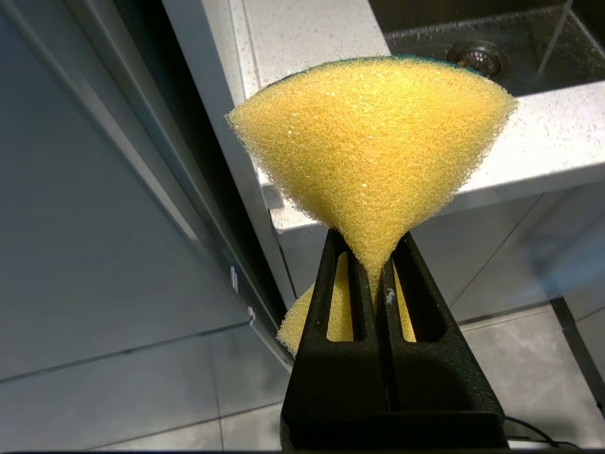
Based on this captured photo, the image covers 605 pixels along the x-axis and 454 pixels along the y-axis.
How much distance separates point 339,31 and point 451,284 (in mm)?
422

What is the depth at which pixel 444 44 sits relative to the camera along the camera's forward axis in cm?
81.1

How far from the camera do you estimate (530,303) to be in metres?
0.888

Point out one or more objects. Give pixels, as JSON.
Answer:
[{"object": "yellow sponge", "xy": [370, 152]}]

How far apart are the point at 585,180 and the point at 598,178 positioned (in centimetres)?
1.4

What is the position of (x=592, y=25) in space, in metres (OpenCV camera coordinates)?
(0.573, -0.399, 0.763)

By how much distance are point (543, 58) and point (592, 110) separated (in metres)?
0.436

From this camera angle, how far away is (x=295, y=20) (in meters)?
0.512

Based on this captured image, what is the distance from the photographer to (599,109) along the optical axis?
414 millimetres

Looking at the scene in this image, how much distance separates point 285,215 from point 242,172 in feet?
0.243

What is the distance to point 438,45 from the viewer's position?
31.98 inches

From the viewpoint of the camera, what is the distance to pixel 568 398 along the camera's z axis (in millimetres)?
872

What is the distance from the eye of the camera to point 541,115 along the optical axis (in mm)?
415

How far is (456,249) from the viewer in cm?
53.4

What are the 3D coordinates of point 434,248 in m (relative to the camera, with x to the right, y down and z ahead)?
(0.173, 0.028, 0.521)
